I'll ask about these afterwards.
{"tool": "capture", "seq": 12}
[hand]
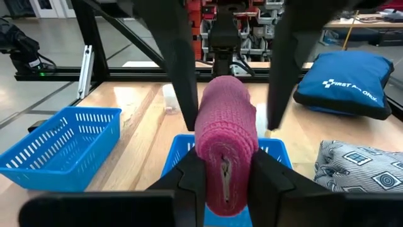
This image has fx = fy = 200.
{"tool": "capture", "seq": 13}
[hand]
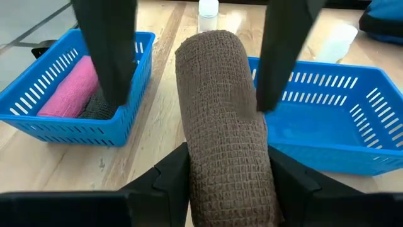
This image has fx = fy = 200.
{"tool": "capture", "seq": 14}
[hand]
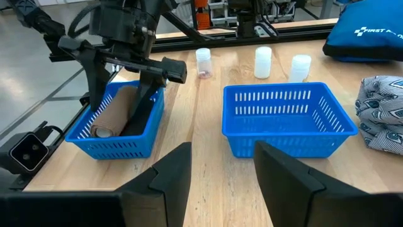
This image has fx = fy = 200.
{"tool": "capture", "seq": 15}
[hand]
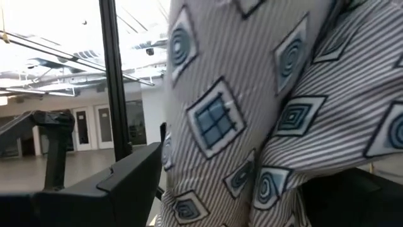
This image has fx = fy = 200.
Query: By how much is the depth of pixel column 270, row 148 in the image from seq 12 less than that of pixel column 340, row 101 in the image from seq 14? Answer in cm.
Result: 7.2 cm
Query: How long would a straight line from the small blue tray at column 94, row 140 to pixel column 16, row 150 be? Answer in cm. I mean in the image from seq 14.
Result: approx. 11.4 cm
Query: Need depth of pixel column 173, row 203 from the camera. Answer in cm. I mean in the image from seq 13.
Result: approx. 6.4 cm
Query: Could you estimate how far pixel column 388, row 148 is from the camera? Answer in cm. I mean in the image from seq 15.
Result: approx. 5.3 cm
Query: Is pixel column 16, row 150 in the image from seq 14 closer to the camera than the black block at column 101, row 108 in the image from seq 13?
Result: no
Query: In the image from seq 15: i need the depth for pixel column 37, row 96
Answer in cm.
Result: approx. 441.5 cm
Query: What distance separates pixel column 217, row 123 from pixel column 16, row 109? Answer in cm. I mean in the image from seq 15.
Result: approx. 576.7 cm
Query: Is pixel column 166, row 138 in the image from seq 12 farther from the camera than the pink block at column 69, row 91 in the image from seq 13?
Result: yes
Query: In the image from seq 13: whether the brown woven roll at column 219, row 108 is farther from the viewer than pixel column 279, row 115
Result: no
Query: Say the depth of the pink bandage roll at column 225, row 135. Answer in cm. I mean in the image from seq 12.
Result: approx. 8.1 cm
